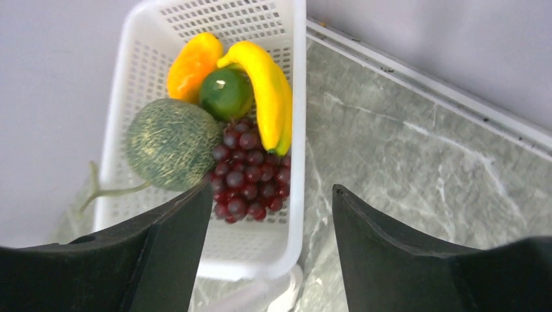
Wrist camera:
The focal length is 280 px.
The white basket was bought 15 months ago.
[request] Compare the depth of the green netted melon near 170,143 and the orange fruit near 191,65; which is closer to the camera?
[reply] green netted melon
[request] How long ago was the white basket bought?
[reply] 15 months ago
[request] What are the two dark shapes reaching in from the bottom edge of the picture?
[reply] They are the black fingers of a gripper.
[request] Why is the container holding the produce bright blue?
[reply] The container isn't blue; it is white.
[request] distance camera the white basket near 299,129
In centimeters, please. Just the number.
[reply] 27.8
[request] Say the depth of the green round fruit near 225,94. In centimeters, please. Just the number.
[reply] 36.8
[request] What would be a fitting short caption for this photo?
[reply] Gripper above a basket of produce
